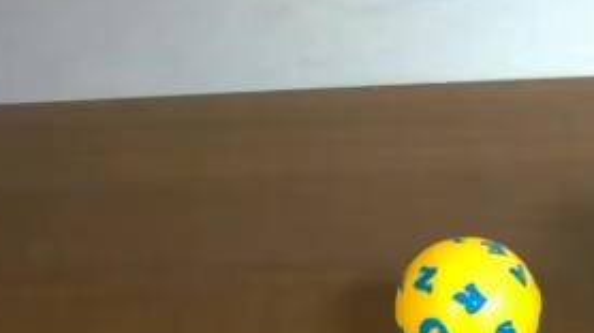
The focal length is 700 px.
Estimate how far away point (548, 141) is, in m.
0.524
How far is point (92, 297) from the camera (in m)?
0.391
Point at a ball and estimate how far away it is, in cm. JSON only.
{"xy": [471, 289], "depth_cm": 29.0}
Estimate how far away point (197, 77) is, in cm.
62.1
